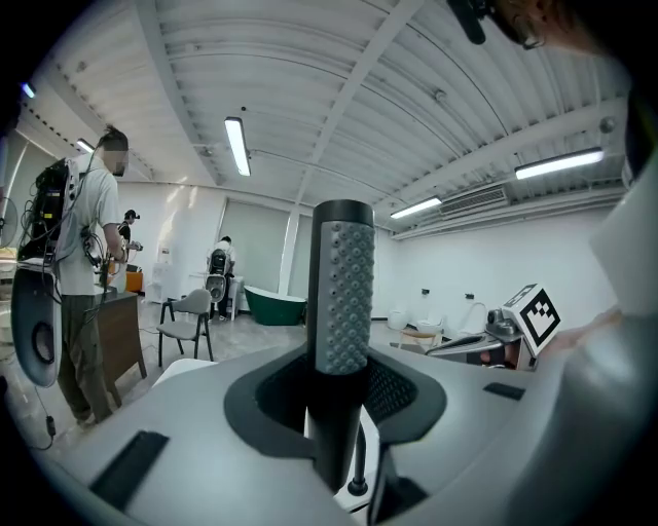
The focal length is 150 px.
Does the point at (328, 124) or the point at (232, 186) sit farther from the camera?
(a) the point at (232, 186)
(b) the point at (328, 124)
Answer: (a) the point at (232, 186)
distance from the point at (331, 152) to the point at (248, 341)?
(a) 1150 cm
(b) 2227 cm
(c) 307 cm
(d) 594 cm
Answer: (c) 307 cm
Measure the straight-line distance from the point at (194, 298) to the point at (291, 274).
(a) 338 cm
(b) 241 cm
(c) 476 cm
Answer: (b) 241 cm
Taking the point at (194, 298) as the closer one, how much farther is the point at (304, 212)?
(a) 386 cm
(b) 158 cm
(c) 603 cm
(d) 247 cm
Answer: (d) 247 cm
Ranking the point at (331, 152) and the point at (291, 274) by distance from the camera, which comes out farther?
(a) the point at (291, 274)
(b) the point at (331, 152)
Answer: (a) the point at (291, 274)
How far back from the lens is the point at (248, 341)?
(a) 198 cm
(b) 317 cm
(c) 506 cm
Answer: (a) 198 cm
